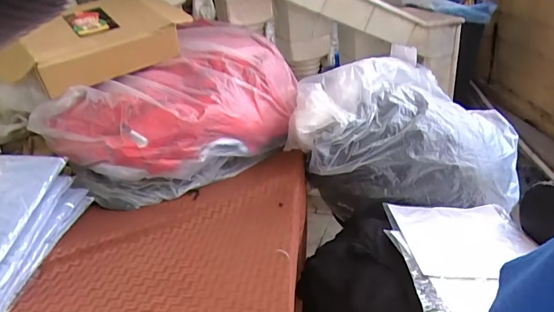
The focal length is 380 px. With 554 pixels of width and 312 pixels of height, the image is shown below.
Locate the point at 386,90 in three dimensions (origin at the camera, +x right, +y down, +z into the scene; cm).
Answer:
(24.6, -14.8, 86.4)

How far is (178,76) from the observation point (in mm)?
772

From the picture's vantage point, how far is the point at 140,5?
34.22 inches

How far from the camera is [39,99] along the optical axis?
2.368 feet

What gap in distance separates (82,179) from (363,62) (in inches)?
25.31

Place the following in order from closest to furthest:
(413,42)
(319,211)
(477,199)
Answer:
1. (477,199)
2. (413,42)
3. (319,211)

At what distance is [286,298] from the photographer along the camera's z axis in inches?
22.39

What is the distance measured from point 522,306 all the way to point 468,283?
31.5 cm

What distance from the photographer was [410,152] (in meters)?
0.759

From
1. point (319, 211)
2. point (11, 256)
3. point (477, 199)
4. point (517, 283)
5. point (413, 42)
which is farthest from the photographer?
point (319, 211)

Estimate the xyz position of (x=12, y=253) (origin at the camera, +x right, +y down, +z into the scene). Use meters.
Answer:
(-0.402, 0.148, 0.584)

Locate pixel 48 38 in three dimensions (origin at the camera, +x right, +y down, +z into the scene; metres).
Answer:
(-0.418, -0.215, 0.706)

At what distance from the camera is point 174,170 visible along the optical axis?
0.736 meters

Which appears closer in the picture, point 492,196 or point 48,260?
point 48,260

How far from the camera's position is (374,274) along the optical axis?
23.51 inches

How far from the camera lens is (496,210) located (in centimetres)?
74.0

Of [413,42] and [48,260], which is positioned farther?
[413,42]

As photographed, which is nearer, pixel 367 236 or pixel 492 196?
pixel 367 236

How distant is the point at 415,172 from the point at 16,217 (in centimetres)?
70.8

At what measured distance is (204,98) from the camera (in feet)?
2.450

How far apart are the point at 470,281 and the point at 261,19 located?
0.878 meters

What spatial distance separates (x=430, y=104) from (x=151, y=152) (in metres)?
0.577

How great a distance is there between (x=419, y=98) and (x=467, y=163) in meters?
0.170
